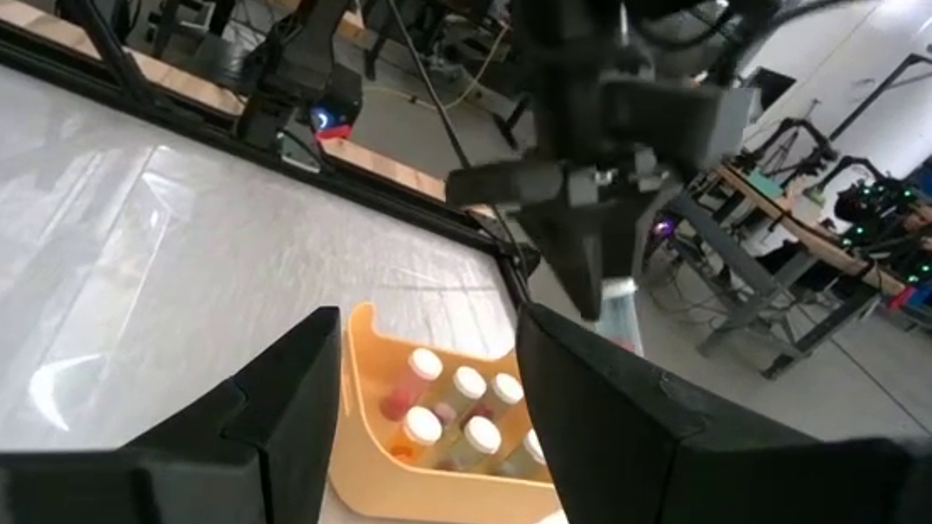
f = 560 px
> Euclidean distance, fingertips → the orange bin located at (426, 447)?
11.0 inches
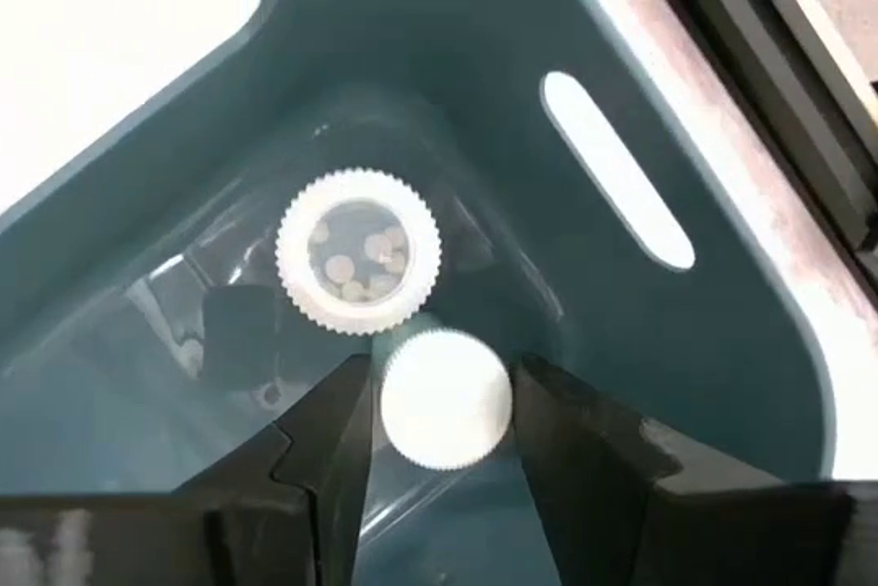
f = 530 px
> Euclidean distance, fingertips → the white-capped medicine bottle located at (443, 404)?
0.7 inches
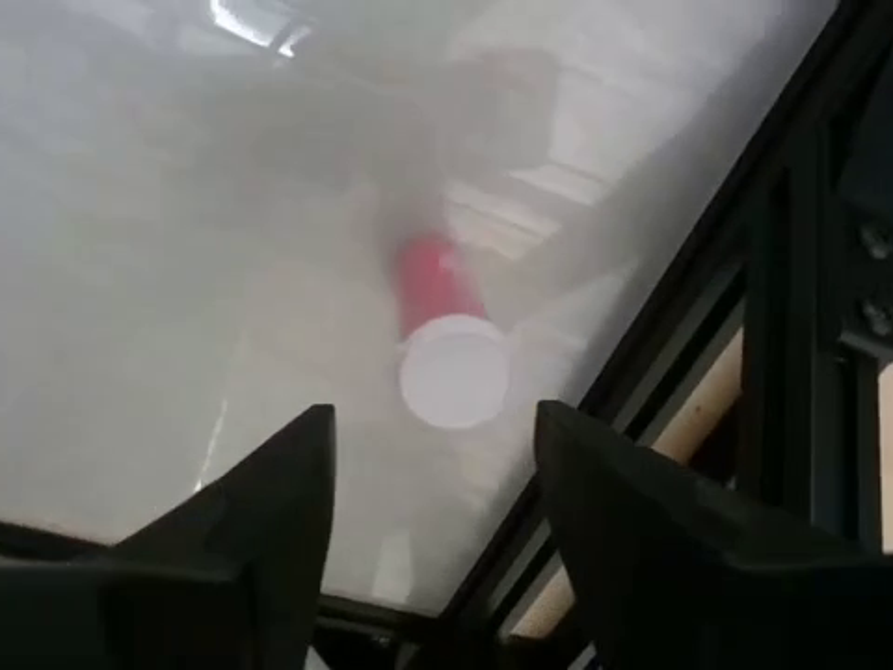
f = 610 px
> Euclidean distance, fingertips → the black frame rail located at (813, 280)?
3.7 inches
